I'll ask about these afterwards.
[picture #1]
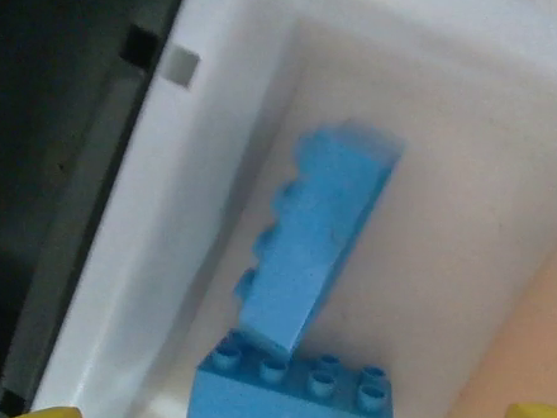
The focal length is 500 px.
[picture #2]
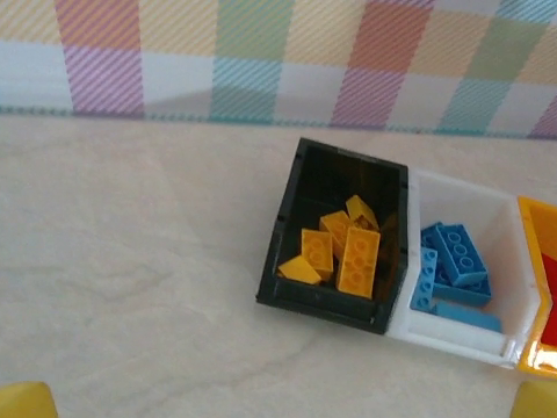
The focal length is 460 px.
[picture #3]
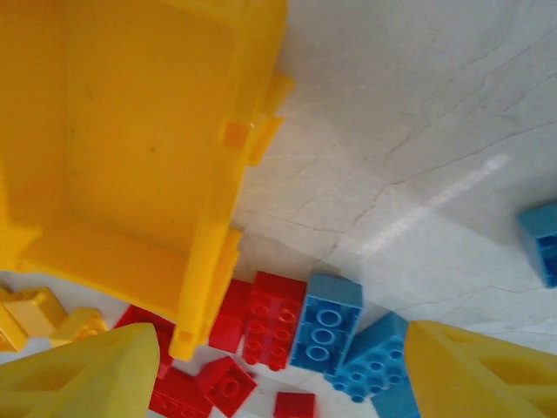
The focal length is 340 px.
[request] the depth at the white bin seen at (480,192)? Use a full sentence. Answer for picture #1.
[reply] The depth at the white bin seen at (480,192) is 16.0 cm.
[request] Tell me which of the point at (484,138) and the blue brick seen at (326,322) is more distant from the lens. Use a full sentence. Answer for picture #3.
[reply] Of the point at (484,138) and the blue brick seen at (326,322), the more remote from the camera is the blue brick seen at (326,322).
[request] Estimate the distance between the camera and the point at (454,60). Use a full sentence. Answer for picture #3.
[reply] The estimated depth of the point at (454,60) from the camera is 14.0 cm.
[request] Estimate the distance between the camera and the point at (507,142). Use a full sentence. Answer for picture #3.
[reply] From where the picture was taken, the point at (507,142) is about 15.2 cm away.
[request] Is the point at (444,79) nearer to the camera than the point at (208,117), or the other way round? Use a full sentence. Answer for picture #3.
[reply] Of the point at (208,117) and the point at (444,79), nearest the camera position is the point at (444,79).
